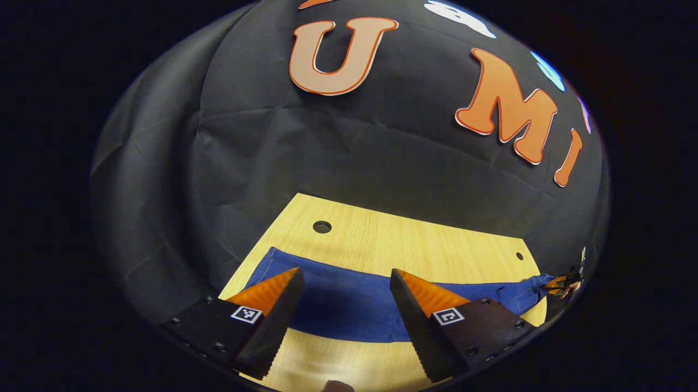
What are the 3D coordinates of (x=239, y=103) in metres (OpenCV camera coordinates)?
(-0.358, -0.362, 0.403)

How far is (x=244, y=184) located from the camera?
595 mm

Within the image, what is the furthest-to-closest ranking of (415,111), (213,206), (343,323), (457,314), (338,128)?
(213,206) > (338,128) > (415,111) > (343,323) > (457,314)

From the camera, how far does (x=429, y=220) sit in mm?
612

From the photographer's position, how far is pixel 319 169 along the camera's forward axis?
1.861 ft

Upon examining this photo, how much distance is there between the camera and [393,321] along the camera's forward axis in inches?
11.16

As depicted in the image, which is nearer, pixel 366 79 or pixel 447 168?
pixel 366 79

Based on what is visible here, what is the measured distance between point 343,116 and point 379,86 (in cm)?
13.6

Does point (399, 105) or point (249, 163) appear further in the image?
point (249, 163)

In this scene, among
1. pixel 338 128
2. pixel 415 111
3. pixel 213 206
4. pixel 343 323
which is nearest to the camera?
pixel 343 323

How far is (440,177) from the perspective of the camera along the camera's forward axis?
0.46 m

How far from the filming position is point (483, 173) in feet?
1.31

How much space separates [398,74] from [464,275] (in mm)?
658

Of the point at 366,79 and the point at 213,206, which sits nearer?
the point at 366,79

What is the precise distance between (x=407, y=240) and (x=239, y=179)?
0.67 m

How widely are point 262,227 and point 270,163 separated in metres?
0.33

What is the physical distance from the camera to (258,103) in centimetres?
41.6

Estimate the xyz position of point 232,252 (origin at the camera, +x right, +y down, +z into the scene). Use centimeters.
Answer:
(-57.9, 29.5, 69.4)

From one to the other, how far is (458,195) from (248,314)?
59.8cm

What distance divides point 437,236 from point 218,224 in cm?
89.4

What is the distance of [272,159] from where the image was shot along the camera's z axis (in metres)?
0.56

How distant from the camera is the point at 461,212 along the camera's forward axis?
0.54 meters

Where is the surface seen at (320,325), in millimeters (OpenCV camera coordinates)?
(-56, 287, 262)
